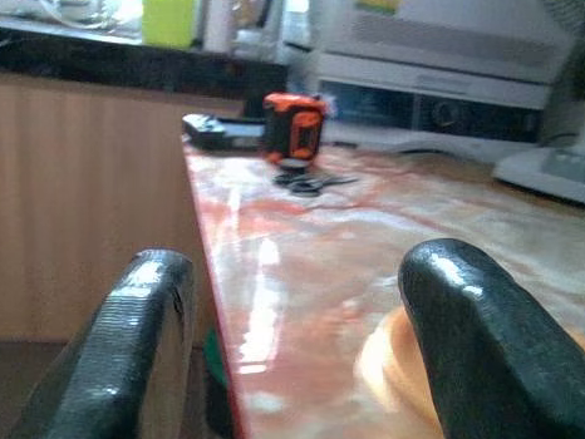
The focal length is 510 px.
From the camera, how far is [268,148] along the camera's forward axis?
731mm

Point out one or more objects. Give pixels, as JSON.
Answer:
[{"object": "bowl", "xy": [413, 380]}]

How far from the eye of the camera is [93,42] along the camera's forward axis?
1045 millimetres

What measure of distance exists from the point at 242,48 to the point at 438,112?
1.482ft

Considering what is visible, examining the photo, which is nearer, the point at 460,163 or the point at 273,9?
the point at 460,163

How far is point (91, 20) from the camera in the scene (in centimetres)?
127.5

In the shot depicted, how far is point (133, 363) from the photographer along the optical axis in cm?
6.2

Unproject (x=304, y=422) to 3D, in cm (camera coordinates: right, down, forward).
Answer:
(0.6, 10.3, 25.4)

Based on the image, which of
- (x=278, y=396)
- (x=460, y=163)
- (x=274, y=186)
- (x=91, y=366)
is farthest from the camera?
(x=460, y=163)

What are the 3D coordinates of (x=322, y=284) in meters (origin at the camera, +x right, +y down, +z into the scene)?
(0.023, 0.052, 0.403)

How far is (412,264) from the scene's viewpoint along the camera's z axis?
0.101 m

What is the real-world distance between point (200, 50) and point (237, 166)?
0.536 m

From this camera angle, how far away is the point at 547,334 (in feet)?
0.226

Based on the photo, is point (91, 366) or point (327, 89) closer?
point (91, 366)

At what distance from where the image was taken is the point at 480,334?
73mm

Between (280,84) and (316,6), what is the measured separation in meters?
0.173

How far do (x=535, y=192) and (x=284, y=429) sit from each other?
71.5 centimetres

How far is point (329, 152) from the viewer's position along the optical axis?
2.736 ft
